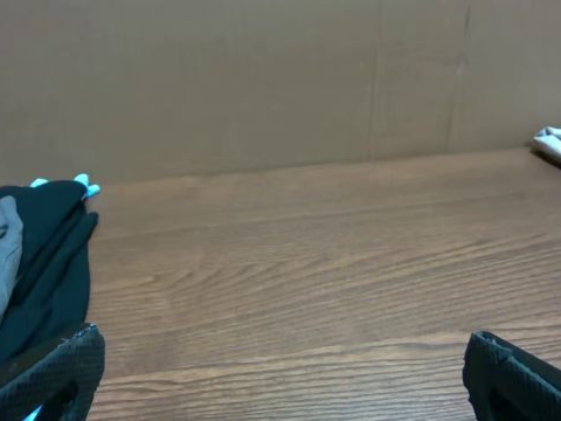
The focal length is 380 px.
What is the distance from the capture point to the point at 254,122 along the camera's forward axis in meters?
0.590

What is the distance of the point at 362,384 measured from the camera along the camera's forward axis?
271mm

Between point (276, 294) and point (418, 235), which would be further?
point (418, 235)

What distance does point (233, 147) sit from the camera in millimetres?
605

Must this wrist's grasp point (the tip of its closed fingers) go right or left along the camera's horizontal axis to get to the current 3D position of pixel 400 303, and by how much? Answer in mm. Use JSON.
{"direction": "right", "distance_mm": 108}

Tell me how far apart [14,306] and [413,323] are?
34.0 cm

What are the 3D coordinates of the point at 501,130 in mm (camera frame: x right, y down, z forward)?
(396, -143, 667)

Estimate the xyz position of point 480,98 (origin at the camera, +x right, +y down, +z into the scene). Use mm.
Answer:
(338, -188, 630)

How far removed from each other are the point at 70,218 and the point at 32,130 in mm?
176

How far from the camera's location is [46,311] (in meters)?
0.326

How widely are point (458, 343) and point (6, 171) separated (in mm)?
634

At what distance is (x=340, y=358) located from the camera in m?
0.291

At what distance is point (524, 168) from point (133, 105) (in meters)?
0.604

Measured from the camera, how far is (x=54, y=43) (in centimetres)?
49.7

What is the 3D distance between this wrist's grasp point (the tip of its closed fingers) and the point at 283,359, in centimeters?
21.4

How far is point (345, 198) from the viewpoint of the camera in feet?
1.730

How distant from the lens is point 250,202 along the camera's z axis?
20.68 inches

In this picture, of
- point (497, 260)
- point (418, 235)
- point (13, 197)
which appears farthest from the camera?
point (13, 197)

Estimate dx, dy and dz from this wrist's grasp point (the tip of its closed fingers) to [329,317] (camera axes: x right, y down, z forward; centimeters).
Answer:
(4.2, 5.9, 23.6)

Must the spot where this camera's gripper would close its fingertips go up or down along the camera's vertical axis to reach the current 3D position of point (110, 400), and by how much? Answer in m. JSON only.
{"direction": "down", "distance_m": 0.101}

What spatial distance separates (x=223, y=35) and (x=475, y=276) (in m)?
0.437

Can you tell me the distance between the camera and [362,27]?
0.547 m

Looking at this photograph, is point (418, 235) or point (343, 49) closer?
point (418, 235)

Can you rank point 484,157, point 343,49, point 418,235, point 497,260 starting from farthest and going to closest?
point 484,157, point 343,49, point 418,235, point 497,260

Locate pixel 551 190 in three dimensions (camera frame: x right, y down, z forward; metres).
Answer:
(0.381, -0.029, 0.522)

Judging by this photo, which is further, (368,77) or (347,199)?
(368,77)

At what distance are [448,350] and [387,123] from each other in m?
0.420
